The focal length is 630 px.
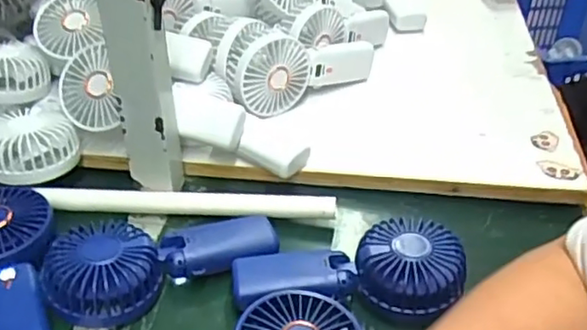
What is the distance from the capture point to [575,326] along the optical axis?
348mm

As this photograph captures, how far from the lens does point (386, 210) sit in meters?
0.606

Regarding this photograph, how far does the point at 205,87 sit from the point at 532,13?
1510 mm

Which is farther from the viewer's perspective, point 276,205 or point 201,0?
point 201,0

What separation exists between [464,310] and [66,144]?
40.8cm

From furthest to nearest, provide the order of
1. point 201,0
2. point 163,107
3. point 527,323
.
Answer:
point 201,0 > point 163,107 > point 527,323

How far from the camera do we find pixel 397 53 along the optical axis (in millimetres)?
853

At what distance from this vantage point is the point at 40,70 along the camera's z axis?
64.2 cm

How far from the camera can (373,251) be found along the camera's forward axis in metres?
0.491

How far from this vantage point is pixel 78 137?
617mm

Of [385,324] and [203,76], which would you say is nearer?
[385,324]

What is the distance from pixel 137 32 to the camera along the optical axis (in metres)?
0.490

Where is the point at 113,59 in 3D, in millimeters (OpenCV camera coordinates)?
(-144, -85, 505)

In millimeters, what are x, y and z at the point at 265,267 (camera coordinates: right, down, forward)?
(-23, 81, 494)

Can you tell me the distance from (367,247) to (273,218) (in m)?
0.107

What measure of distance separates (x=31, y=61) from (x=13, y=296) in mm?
265

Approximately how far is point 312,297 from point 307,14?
1.206 ft

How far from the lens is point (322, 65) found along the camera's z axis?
701 mm

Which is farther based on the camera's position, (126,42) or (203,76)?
(203,76)

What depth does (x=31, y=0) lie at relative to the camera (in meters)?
0.692

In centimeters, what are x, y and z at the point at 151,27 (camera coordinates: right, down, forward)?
(-11.0, -10.7, 49.3)

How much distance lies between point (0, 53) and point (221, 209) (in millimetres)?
281

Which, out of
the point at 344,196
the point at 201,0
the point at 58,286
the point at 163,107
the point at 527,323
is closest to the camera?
the point at 527,323
